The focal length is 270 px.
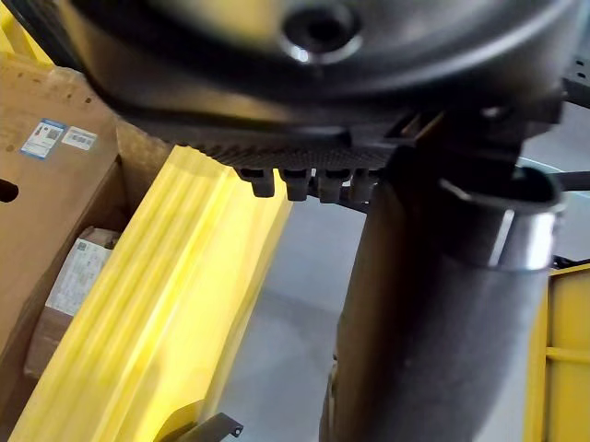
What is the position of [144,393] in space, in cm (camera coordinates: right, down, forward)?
(-11.0, 10.4, 18.5)

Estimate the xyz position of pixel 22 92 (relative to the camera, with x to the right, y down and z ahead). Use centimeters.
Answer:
(-43.7, -22.3, 40.8)

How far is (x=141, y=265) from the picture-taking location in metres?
0.18

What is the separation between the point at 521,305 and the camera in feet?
0.14

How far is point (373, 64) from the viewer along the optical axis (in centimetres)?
4.0

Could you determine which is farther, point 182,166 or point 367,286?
point 182,166

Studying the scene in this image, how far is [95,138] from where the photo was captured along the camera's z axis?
0.38 meters

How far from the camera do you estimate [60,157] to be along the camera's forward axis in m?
0.37

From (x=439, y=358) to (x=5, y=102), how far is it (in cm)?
64.1

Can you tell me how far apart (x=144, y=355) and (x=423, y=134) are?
195 mm

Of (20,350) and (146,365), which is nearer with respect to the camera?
(146,365)

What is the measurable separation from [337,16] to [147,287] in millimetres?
183

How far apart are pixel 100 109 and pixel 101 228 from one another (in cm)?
17.8

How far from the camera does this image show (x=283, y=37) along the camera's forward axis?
0.04 metres

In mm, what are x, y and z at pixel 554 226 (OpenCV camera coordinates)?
(36, -2, 40)

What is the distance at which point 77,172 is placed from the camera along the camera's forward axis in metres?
0.36

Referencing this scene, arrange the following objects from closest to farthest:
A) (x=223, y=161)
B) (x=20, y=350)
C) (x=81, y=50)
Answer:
(x=81, y=50) → (x=223, y=161) → (x=20, y=350)

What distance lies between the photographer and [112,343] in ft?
0.54

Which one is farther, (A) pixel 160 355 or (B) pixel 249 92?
(A) pixel 160 355

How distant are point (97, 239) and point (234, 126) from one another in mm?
389

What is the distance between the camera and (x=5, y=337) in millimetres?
296

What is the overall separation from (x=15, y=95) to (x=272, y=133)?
60.2 cm

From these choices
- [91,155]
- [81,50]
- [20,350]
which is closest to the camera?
[81,50]
